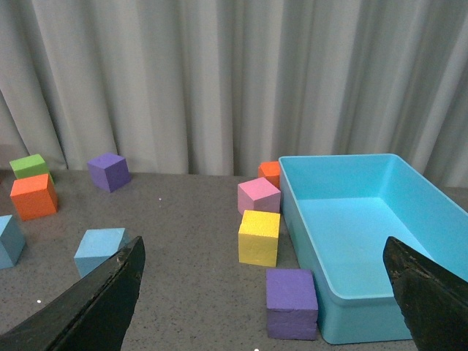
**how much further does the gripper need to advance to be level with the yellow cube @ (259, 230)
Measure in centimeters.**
26.6 cm

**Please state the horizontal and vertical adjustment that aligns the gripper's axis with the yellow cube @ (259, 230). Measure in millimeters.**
right 28 mm, then down 217 mm

